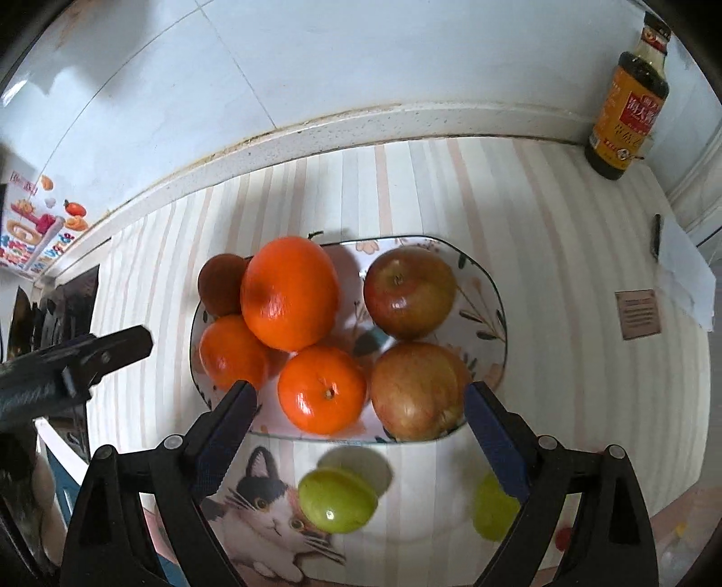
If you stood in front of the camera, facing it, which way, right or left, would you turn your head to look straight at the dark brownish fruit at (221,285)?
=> right
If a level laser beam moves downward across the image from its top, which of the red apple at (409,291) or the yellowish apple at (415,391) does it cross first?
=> the red apple
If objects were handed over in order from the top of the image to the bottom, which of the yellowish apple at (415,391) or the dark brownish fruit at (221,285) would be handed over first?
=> the dark brownish fruit
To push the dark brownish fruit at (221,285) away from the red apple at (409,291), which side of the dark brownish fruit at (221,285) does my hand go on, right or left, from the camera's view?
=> right
